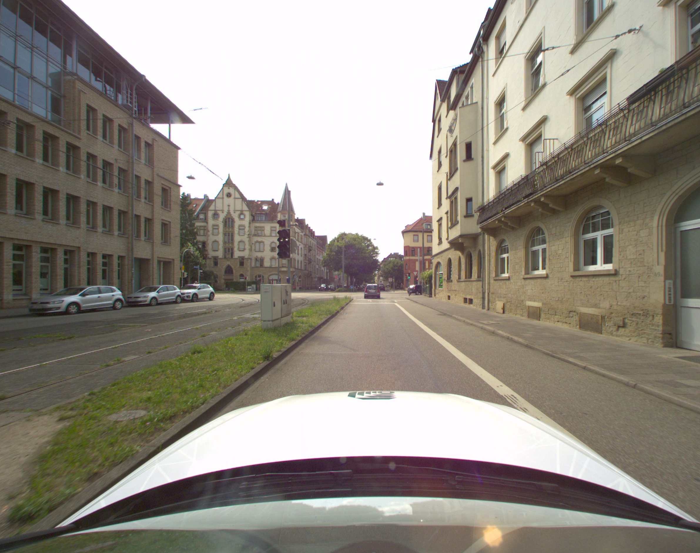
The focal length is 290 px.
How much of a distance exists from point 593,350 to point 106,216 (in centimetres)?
2951

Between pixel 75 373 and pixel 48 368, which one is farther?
pixel 48 368

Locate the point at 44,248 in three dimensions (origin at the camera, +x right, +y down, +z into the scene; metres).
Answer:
(-18.46, -1.67, 18.60)

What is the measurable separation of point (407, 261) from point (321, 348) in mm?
63603

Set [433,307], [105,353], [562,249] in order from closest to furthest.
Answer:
1. [105,353]
2. [562,249]
3. [433,307]

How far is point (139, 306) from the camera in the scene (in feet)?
64.2

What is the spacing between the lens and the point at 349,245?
2575 inches

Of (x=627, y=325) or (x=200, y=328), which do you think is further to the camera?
(x=200, y=328)

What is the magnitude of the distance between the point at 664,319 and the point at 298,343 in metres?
8.62

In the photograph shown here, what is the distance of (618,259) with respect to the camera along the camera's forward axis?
7.18 meters

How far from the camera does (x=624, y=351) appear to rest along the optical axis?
5832 mm

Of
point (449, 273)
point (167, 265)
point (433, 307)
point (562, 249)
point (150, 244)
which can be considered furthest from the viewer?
point (167, 265)

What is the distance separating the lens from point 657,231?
6146 millimetres

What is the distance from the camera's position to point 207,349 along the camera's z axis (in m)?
6.40

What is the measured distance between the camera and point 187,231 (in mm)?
61552

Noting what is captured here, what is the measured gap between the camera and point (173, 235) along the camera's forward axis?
95.3 feet

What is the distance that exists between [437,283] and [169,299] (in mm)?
24006

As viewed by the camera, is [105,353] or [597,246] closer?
[105,353]

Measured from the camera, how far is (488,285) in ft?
51.2

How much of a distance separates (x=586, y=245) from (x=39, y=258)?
2732 cm

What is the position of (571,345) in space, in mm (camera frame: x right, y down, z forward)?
(5549, 1697, 6737)

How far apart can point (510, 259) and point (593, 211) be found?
4959mm

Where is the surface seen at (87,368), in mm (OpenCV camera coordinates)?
(-4678, 1640, 5379)
